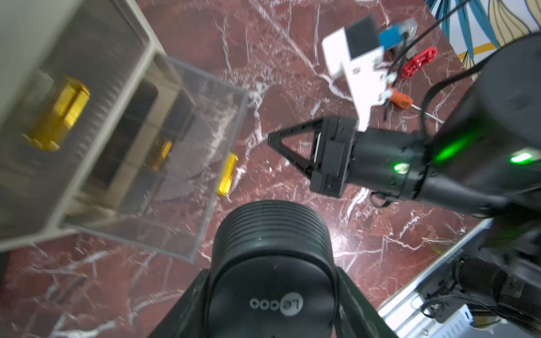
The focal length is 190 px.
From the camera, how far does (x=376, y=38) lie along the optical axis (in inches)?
6.33

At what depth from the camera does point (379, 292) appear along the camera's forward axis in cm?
35.5

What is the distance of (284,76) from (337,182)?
0.929ft

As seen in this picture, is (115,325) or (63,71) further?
(115,325)

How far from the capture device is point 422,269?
369 mm

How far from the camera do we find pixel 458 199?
0.470 ft

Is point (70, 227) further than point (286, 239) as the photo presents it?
Yes

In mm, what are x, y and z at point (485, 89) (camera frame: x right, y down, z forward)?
(104, -35, 91)

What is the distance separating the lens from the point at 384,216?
0.372 meters

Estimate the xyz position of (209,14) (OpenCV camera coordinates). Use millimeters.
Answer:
(-118, -282, 370)

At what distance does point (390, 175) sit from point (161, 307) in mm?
381

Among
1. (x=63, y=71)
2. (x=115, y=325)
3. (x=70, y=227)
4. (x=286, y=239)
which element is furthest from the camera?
(x=115, y=325)

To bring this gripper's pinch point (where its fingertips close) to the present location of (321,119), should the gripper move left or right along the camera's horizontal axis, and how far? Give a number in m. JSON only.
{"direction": "right", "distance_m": 0.051}

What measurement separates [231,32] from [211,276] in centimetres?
41.9

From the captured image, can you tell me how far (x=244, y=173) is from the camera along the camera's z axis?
13.70 inches

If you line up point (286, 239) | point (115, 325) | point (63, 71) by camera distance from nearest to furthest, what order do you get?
point (286, 239) → point (63, 71) → point (115, 325)

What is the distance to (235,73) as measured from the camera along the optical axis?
1.196ft

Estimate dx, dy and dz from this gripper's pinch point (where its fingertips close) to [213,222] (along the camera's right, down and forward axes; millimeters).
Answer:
(-99, 39, 238)

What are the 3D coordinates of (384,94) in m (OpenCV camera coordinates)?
(0.108, -0.065, 0.178)

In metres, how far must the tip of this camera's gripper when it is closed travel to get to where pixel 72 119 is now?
0.168

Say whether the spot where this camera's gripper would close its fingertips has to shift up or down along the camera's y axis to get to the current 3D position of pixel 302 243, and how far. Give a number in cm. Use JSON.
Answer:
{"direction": "up", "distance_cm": 2.4}

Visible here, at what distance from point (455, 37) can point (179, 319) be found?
710mm

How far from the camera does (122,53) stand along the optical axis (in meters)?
0.162

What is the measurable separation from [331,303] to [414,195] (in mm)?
135

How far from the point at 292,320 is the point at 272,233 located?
30 millimetres

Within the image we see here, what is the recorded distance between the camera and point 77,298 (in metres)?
0.299
